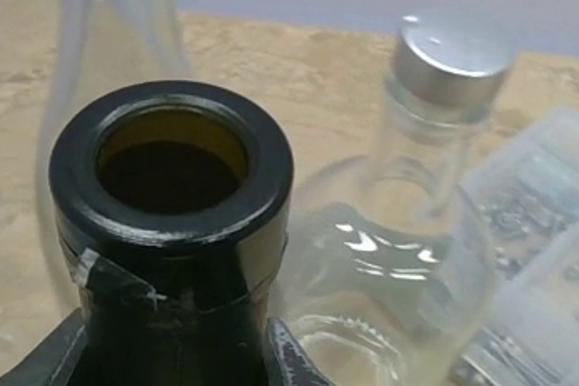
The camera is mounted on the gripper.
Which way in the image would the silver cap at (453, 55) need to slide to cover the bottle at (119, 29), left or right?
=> left
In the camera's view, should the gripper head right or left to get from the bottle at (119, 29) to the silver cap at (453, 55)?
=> right
